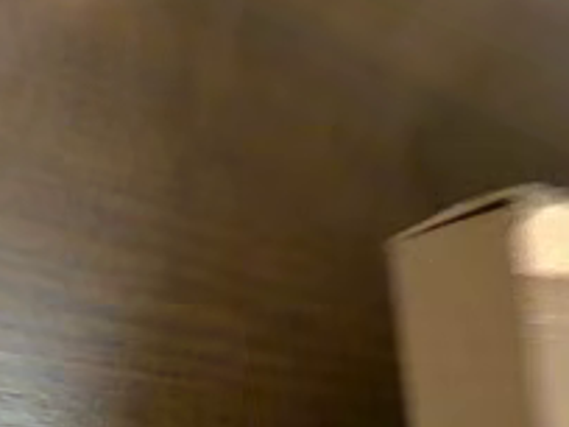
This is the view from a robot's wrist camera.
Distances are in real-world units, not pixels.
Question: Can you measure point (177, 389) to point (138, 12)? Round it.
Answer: Roughly 4 in

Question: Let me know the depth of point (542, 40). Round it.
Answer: Roughly 12 in

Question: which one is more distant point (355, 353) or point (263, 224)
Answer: Point (355, 353)

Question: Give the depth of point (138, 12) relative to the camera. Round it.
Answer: Roughly 8 in

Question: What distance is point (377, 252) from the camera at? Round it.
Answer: Roughly 11 in

